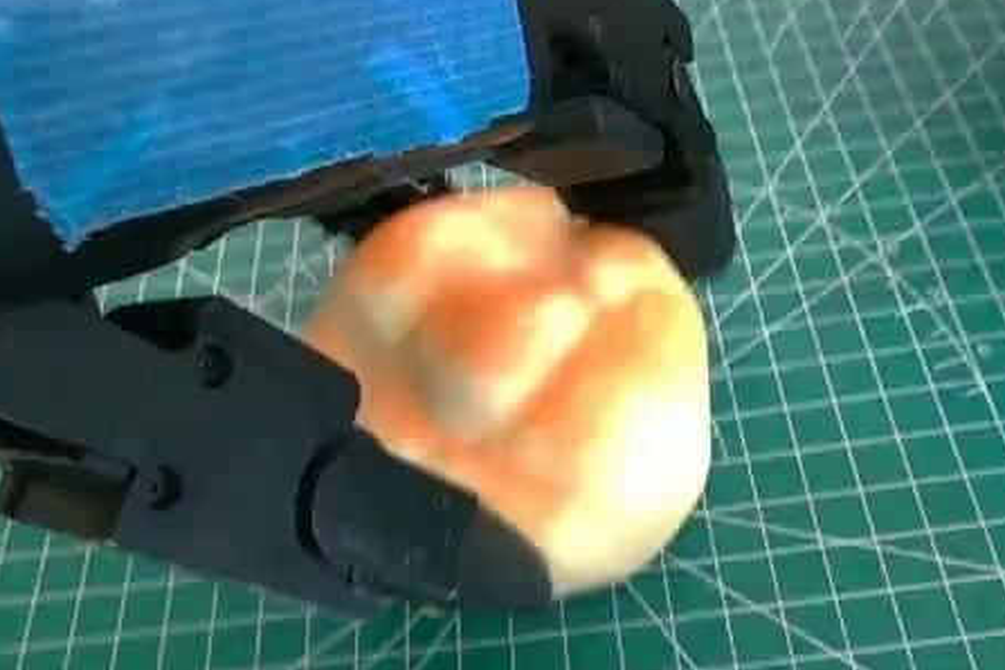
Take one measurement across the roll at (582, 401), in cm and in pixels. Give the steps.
Real size ~ 6.6 cm
Endpoints: (381, 225), (696, 501)
Apparent size = sqrt((696 - 381)**2 + (501 - 225)**2) = 419 px
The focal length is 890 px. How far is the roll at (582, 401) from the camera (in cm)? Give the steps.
Distance from the camera = focal length * real size / apparent size = 890 * 6.6 / 419 = 14.0 cm
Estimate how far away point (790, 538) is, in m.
0.159
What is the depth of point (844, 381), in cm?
17.4
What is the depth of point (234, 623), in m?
0.164
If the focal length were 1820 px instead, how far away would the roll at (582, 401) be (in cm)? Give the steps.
Distance from the camera = focal length * real size / apparent size = 1820 * 6.6 / 419 = 28.7 cm
